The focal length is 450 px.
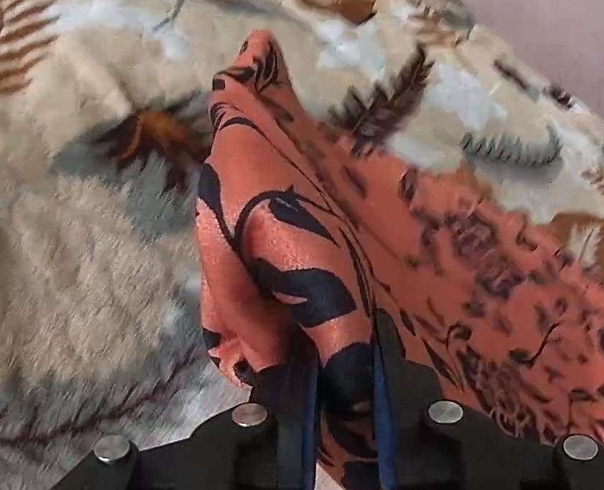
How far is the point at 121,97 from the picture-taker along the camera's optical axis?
9.10 inches

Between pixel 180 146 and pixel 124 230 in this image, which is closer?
pixel 124 230

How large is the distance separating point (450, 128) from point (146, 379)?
1.109 feet

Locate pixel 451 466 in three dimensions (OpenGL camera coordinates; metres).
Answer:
(0.025, -0.040, -0.068)

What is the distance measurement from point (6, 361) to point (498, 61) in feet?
1.986

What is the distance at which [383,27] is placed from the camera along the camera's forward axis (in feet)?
1.296

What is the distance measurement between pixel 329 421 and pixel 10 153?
0.190m

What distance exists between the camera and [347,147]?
280 millimetres

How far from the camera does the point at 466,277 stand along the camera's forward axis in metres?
0.263

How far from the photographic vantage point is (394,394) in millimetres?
85

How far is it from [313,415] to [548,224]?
41.1 centimetres

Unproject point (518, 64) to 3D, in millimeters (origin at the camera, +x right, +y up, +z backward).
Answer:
(301, 251, -530)

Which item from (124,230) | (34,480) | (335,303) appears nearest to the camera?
(335,303)

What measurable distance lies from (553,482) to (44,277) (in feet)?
0.643

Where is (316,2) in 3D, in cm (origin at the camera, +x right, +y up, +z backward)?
(1.0, 21.5, -35.3)

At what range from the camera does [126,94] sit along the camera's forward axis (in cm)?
23.4

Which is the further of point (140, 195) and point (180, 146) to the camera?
point (180, 146)

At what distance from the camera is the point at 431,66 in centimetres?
41.3

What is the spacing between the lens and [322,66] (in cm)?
34.1

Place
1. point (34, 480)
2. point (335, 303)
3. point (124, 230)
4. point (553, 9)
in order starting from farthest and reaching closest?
point (553, 9)
point (124, 230)
point (34, 480)
point (335, 303)

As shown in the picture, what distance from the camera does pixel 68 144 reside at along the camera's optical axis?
206mm

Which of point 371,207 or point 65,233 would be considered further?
point 371,207

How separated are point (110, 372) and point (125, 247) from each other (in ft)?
0.197
